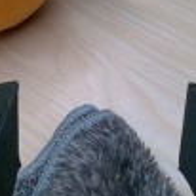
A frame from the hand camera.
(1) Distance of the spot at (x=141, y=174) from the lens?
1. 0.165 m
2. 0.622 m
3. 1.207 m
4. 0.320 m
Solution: 1. 0.165 m
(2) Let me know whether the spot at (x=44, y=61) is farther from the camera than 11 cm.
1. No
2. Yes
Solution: 2. Yes
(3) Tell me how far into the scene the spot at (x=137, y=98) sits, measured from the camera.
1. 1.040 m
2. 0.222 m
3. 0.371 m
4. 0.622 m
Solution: 2. 0.222 m
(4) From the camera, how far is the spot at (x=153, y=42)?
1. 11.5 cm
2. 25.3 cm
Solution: 2. 25.3 cm
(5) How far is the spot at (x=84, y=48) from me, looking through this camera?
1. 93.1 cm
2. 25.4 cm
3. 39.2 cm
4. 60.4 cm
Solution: 2. 25.4 cm
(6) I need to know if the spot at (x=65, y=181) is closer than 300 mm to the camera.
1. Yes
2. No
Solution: 1. Yes
